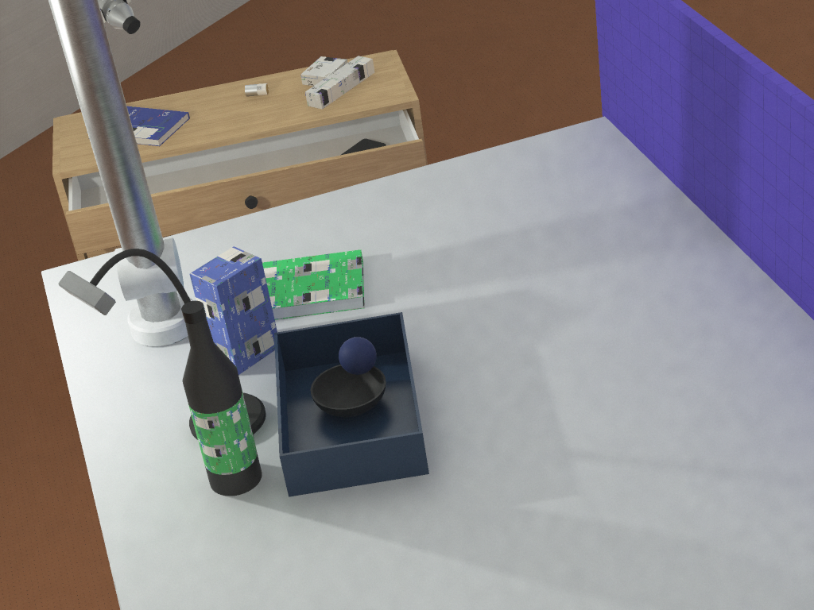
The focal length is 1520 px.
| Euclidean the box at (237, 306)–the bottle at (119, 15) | 0.69m |
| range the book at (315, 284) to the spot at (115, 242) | 0.84m |
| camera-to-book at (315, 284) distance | 2.53m |
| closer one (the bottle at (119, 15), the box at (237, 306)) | the box |
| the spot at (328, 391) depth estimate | 2.30m |
